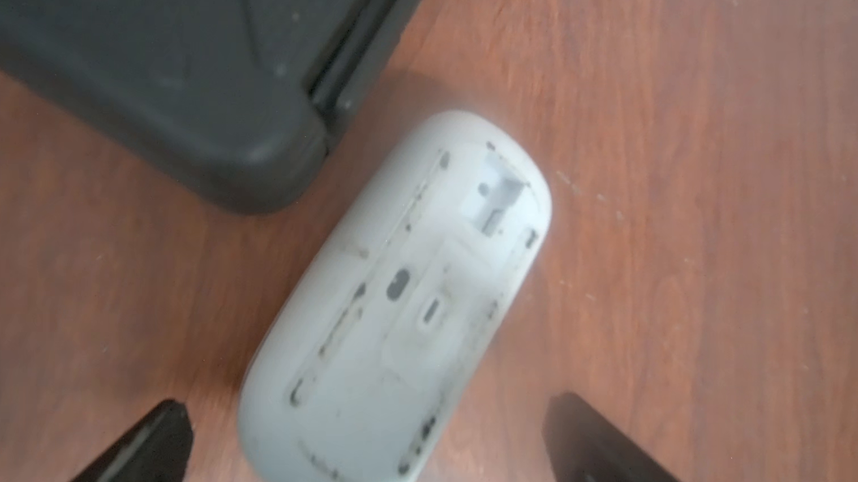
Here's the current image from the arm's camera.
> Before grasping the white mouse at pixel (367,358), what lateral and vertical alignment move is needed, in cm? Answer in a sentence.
Getting the TCP in line with the white mouse takes 0.2 cm left and 0.8 cm up.
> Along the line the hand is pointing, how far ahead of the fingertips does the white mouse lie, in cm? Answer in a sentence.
The axial distance from the jaws to the white mouse is 0.7 cm.
